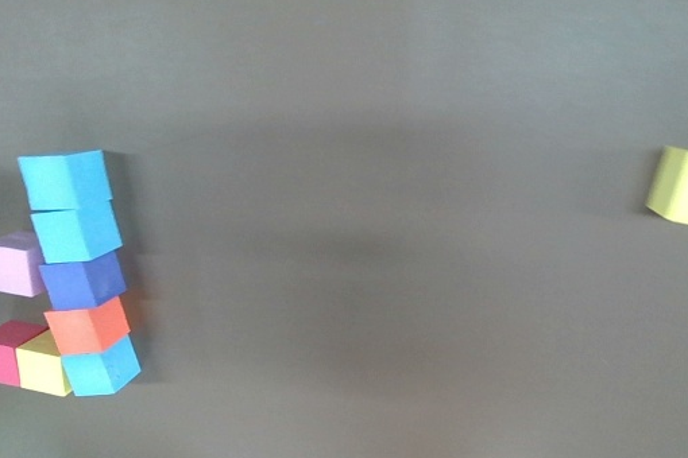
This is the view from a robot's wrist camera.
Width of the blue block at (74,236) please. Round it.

Around 2 in

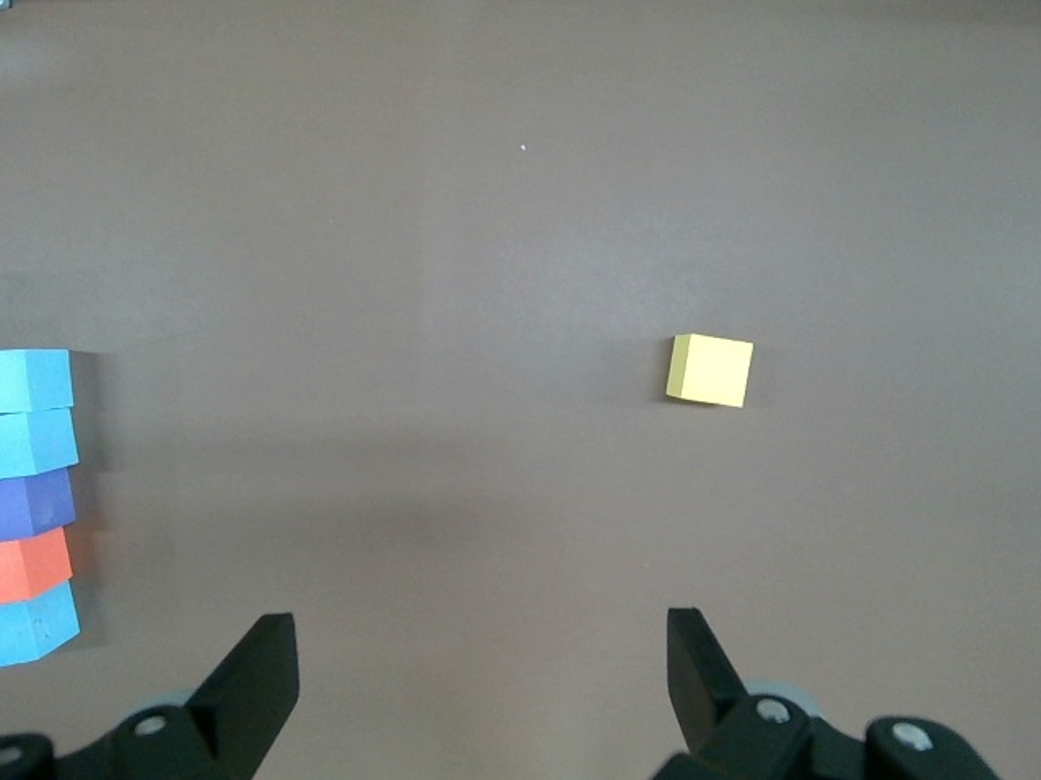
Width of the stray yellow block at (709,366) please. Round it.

Around 3 in

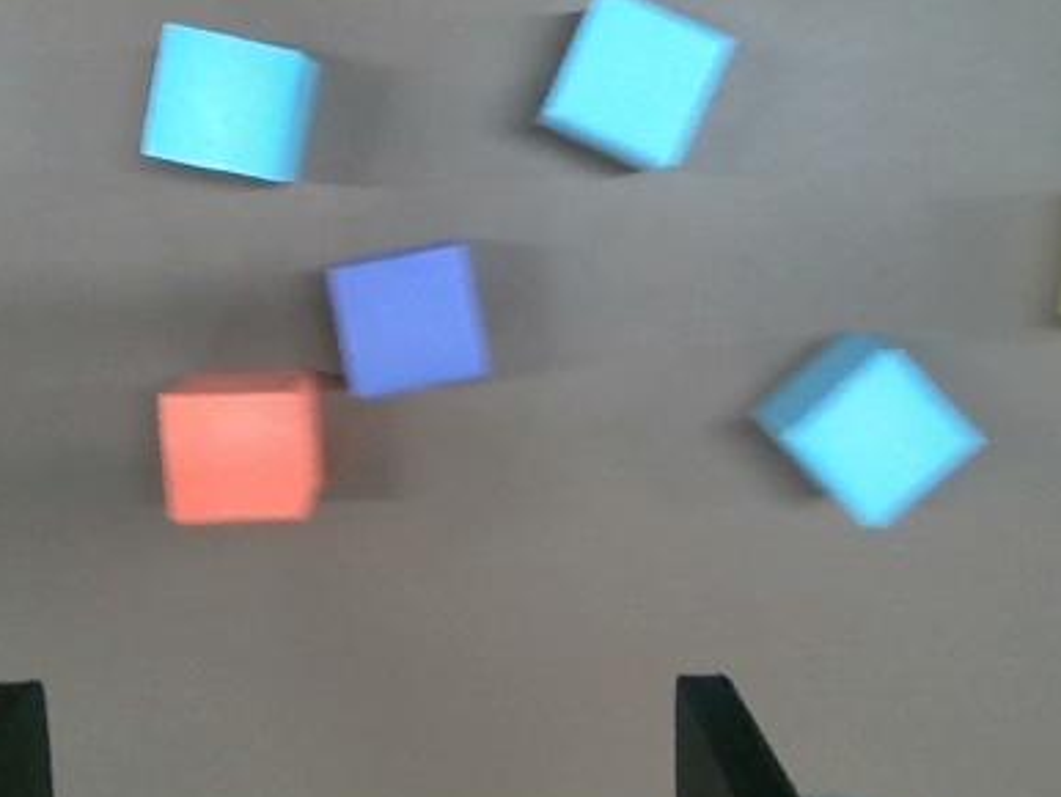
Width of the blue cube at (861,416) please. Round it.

Around 3 in

